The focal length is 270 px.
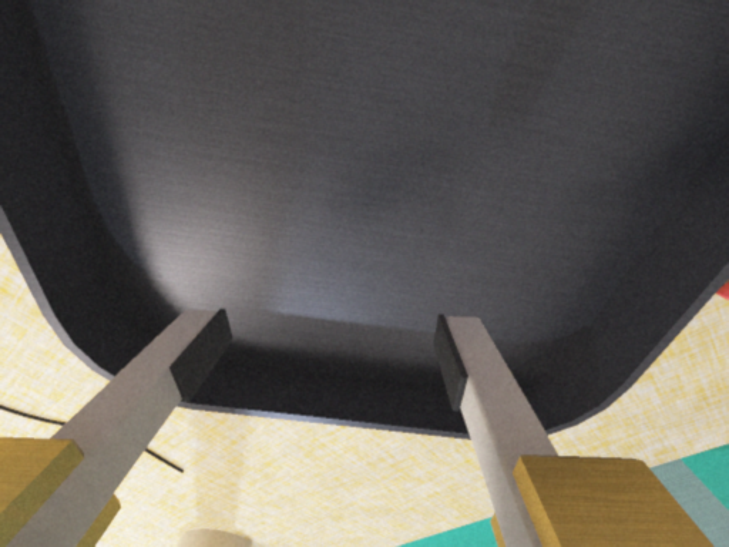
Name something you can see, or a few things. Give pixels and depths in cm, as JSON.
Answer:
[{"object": "tray", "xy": [370, 191], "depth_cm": 13.6}]

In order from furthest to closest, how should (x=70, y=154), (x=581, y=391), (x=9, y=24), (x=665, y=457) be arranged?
(x=665, y=457) > (x=581, y=391) > (x=70, y=154) > (x=9, y=24)

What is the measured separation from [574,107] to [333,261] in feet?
0.430

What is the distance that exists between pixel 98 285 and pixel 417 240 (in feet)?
0.594

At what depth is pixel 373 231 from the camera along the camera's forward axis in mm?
146

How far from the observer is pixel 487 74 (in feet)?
0.371

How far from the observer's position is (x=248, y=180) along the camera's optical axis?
0.443 feet

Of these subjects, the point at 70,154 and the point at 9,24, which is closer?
the point at 9,24

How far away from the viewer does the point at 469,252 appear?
15.1 cm

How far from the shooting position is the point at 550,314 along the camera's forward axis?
16.9cm

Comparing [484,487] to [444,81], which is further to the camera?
[484,487]

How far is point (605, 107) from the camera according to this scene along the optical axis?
11.8cm

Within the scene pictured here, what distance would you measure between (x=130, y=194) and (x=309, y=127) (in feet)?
0.325

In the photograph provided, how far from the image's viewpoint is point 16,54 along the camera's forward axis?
107 mm

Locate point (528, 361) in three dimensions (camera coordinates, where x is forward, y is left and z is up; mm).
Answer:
(188, -113, -60)

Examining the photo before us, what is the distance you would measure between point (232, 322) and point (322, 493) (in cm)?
23.0

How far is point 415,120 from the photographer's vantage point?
0.398ft

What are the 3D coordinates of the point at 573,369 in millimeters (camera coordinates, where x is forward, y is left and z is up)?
(178, -135, -62)
